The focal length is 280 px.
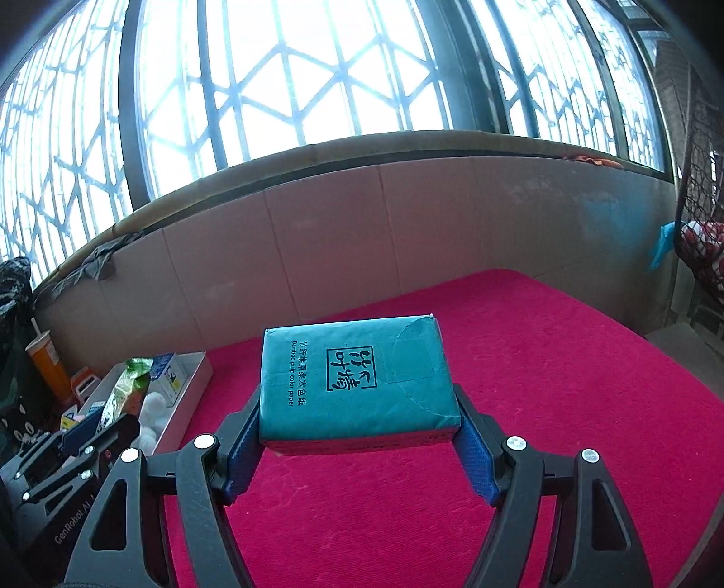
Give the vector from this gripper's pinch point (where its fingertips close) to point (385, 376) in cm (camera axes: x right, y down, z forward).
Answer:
(0.9, -1.3, -3.0)

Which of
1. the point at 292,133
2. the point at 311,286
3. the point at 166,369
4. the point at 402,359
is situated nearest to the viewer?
the point at 402,359

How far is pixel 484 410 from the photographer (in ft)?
0.825

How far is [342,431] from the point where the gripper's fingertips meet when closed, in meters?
0.042

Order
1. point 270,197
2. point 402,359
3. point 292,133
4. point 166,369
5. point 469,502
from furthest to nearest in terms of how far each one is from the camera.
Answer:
point 292,133 → point 270,197 → point 166,369 → point 469,502 → point 402,359

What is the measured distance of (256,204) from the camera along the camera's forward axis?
0.414 meters

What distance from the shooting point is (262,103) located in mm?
524

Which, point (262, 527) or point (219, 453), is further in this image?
point (262, 527)

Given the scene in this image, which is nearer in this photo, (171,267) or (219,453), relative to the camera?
(219,453)

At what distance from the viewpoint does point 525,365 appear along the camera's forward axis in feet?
0.943

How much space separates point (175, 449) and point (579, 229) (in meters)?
0.989

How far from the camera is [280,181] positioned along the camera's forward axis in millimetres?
445

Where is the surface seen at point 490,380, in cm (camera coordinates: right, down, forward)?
(15.1, 7.8, 28.6)

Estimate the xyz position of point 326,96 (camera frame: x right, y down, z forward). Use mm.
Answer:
(-81, -544, 543)

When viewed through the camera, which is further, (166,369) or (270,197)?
(270,197)

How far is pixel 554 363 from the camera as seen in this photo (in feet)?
0.895

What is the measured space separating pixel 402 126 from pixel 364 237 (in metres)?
0.405

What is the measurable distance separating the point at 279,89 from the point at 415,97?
359 millimetres

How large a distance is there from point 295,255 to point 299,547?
420mm

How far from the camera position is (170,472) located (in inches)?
2.39

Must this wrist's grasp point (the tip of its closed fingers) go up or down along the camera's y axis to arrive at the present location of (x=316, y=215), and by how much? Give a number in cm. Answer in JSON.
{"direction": "up", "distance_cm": 19.7}

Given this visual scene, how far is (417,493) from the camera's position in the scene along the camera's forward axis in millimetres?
191

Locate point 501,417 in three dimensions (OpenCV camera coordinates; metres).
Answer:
(0.142, 0.105, 0.237)

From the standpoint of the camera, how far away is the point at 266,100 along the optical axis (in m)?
0.523

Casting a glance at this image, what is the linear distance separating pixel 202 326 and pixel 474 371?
466 millimetres

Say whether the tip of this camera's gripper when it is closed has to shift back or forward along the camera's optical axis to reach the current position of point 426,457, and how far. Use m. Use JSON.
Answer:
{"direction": "forward", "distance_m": 0.092}
